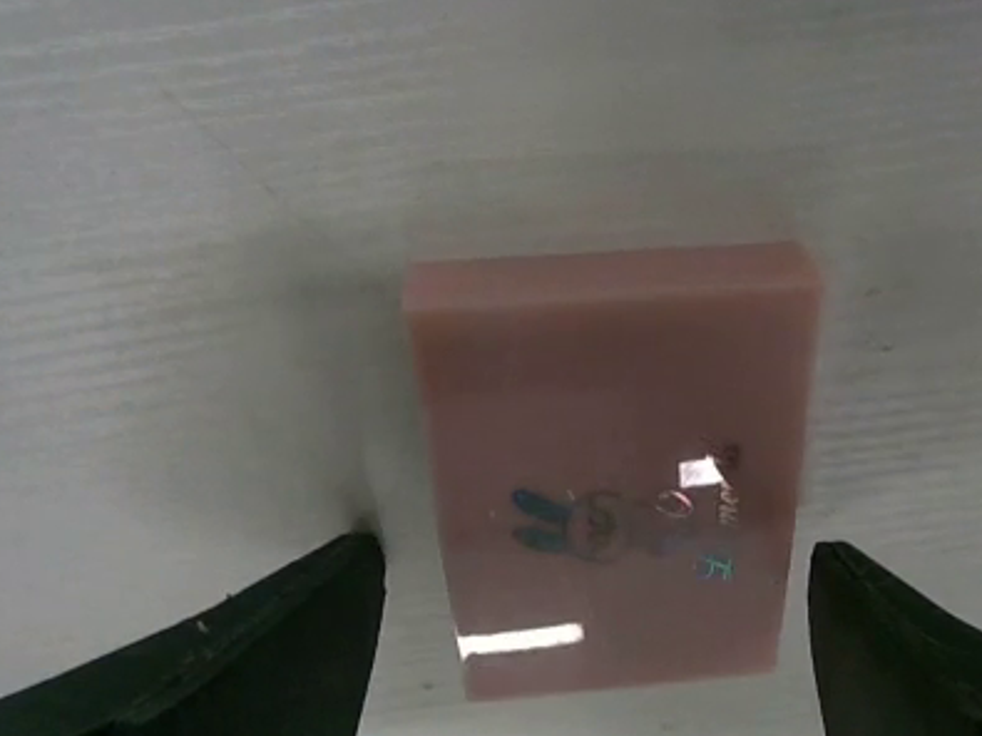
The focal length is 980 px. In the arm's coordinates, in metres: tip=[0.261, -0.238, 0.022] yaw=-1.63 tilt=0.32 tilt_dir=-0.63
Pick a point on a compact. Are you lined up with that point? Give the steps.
Compact: pixel (612, 468)
Spot straight below the gripper: (590, 556)
Offset right in the image ≈ 0.002 m
Offset up in the image ≈ 0.022 m
Image right, in the arm's axes = (cos(yaw), sin(yaw)) = (cos(-1.63), sin(-1.63)) = (-0.059, -0.998)
Image up, in the arm's axes = (-sin(yaw), cos(yaw)) = (0.998, -0.059)
Move = offset right × image right + offset up × image up = 0.002 × (-0.059, -0.998) + 0.022 × (0.998, -0.059) = (0.022, -0.003) m
New position = tip + move = (0.261, -0.238) + (0.022, -0.003) = (0.283, -0.241) m
Distance to move = √(0.022² + (-0.003)²) = 0.022 m
Lined up (within 0.02 m)? 0.022 ≥ 0.02, so no
